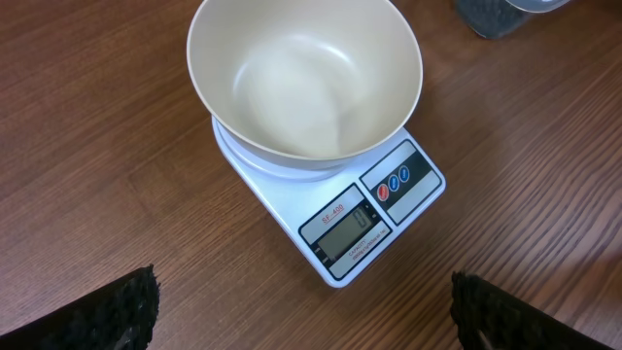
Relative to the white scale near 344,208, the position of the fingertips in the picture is lower.
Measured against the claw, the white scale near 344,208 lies right.
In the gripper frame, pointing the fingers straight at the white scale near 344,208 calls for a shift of 1 in to the right and 3 in down.
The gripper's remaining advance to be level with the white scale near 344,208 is 6 in.
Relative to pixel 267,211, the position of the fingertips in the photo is lower.
